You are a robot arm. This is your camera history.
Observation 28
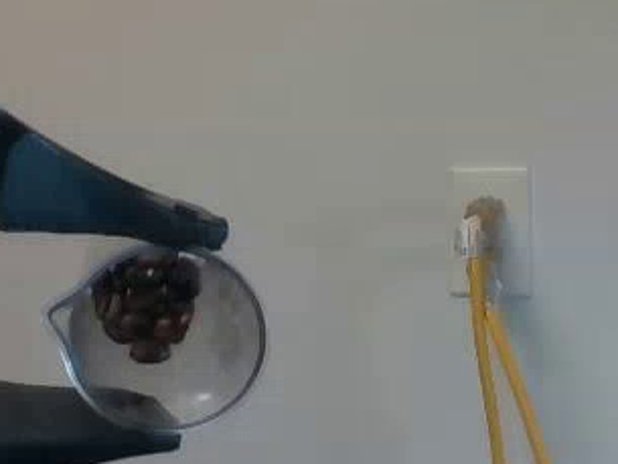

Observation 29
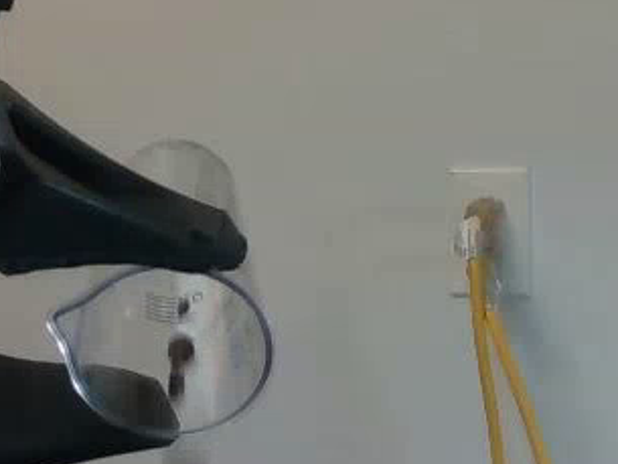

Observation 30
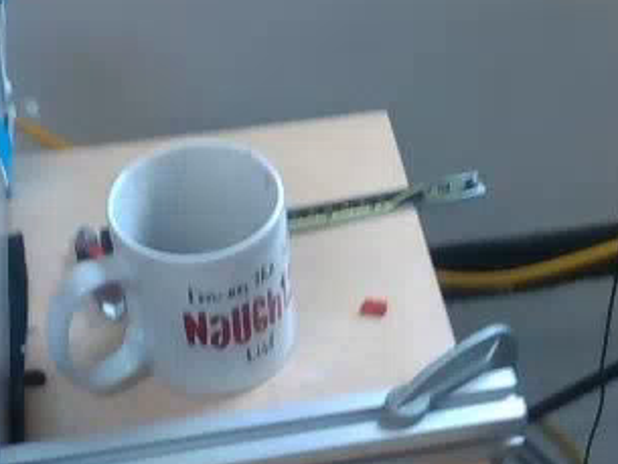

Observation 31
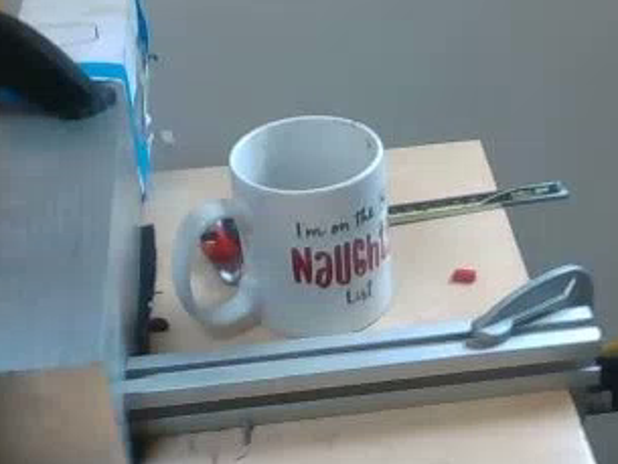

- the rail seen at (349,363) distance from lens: 24 inches.
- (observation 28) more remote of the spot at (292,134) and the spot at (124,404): The spot at (292,134).
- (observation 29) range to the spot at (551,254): 44 inches.
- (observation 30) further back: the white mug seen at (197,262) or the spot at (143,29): The spot at (143,29).
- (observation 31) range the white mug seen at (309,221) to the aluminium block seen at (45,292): 5 inches.
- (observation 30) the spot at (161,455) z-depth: 22 inches.
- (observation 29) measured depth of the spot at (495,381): 44 inches.
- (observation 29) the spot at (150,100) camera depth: 47 inches.
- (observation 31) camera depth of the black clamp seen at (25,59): 29 inches.
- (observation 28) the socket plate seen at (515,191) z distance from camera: 44 inches.
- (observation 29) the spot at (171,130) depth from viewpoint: 47 inches.
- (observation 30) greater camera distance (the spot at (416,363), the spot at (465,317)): The spot at (465,317).
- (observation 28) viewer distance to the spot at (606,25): 42 inches.
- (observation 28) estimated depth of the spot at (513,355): 45 inches.
